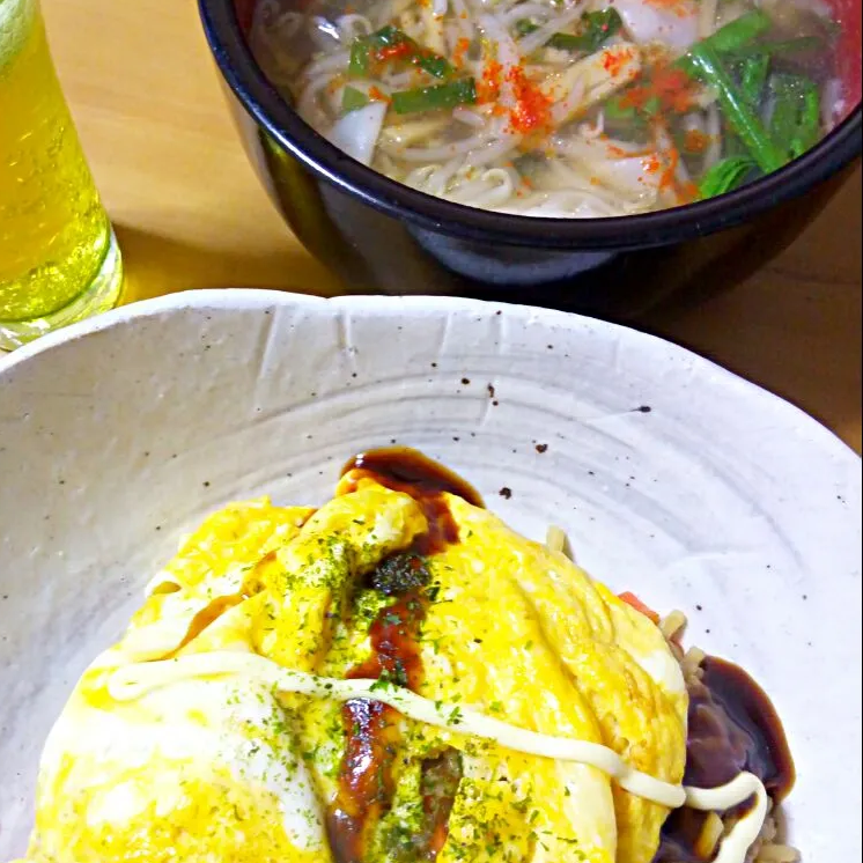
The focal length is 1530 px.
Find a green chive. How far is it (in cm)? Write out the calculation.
Position in the image: (735, 107)
Endpoints: (692, 48), (777, 167)
Apparent size = sqrt((777 - 692)^2 + (167 - 48)^2) = 146 px
Real size: about 3.1 cm
Distance = focal length * real size / apparent size = 1530 * 3.1 / 146 = 32.5 cm
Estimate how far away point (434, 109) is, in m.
0.331
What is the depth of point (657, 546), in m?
0.316
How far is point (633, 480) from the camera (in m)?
0.314
